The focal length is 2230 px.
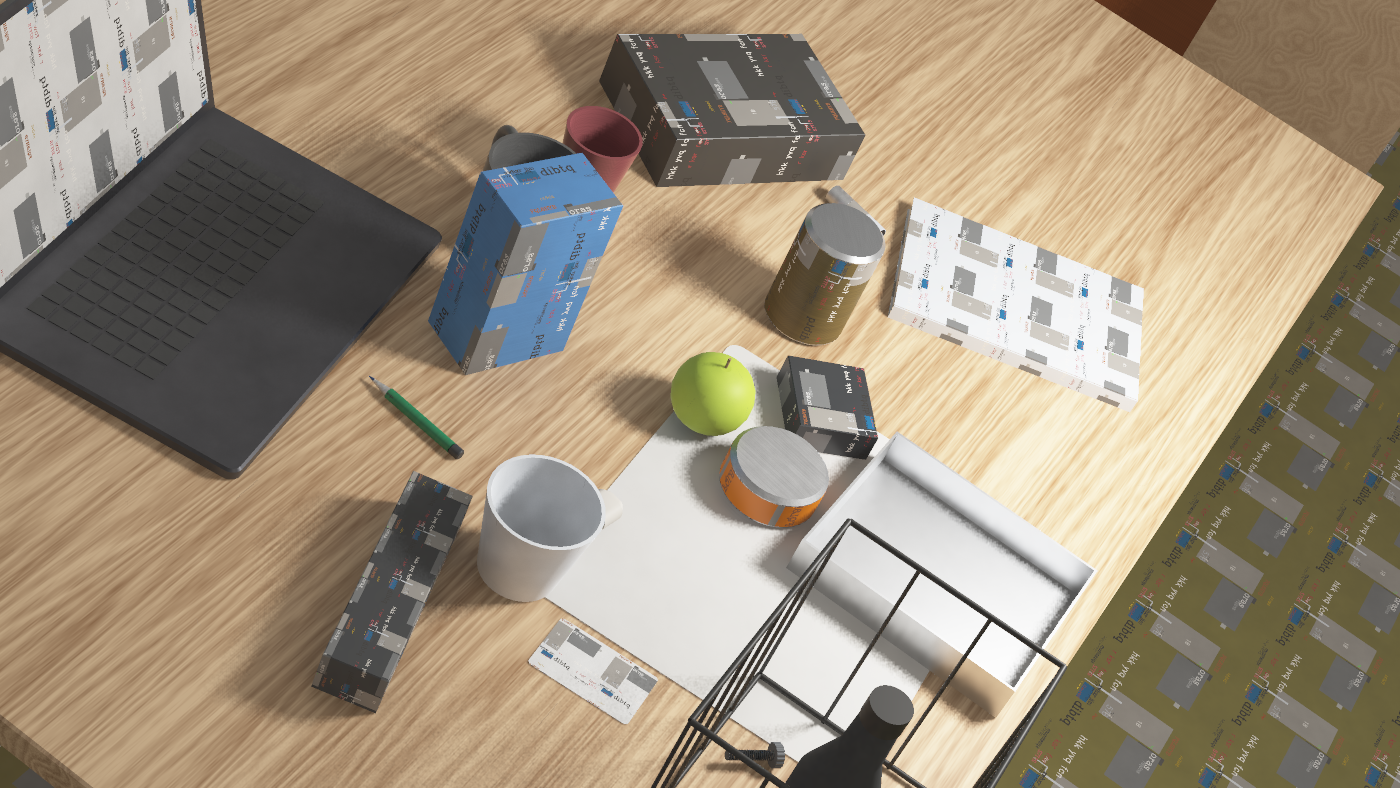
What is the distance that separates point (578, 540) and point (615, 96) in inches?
23.09

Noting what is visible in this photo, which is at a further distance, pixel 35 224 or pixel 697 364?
pixel 697 364

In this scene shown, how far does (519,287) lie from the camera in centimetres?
175.1

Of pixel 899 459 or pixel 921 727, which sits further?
pixel 899 459

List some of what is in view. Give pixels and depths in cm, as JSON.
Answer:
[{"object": "laptop", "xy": [174, 234], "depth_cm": 178.5}, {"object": "bolt", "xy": [768, 755], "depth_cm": 162.4}]

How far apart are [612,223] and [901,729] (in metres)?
0.54

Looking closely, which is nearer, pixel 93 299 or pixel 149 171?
pixel 93 299

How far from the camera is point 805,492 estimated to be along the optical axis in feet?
5.87

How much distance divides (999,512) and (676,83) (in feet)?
1.69

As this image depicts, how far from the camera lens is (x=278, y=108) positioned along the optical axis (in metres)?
1.95

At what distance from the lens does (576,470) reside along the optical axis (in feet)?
5.45

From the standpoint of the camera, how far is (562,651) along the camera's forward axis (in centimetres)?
164.2

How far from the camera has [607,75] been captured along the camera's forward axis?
2.11 metres

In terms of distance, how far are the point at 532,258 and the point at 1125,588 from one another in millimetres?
1550

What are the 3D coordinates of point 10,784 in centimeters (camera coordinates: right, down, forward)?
(-70.9, 40.2, 229.9)

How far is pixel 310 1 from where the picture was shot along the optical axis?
2067 millimetres

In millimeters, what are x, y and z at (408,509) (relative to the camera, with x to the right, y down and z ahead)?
(-213, 85, 1636)

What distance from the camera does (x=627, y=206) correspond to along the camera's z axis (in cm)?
201.7
